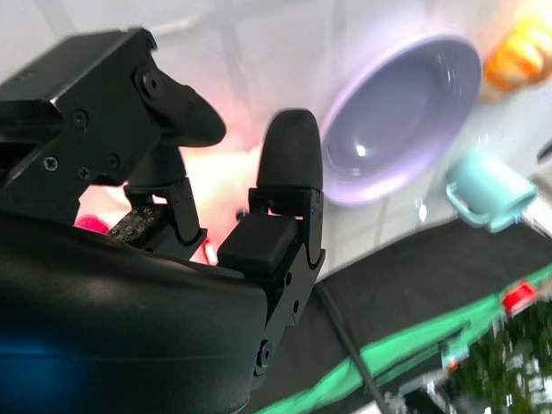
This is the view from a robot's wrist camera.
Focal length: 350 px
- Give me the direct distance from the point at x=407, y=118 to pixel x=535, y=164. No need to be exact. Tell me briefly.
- Around 42 cm.
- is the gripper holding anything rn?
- nothing visible in its grip
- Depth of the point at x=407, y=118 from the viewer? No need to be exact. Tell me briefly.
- The point at x=407, y=118 sits about 38 cm away.
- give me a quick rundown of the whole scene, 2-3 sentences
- A black robot gripper reaches in from the left over a white tiled surface, with a bright pinkish glow behind its fingers. A purple bowl, a light blue mug and a blurry orange item sit on the surface. Toward the bottom right there's a dark area with a black cable, a strip of green material and some green foliage.
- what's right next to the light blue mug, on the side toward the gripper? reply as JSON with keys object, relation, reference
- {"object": "purple bowl", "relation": "next to", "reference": "light blue mug"}
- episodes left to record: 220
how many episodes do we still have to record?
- 220 episodes
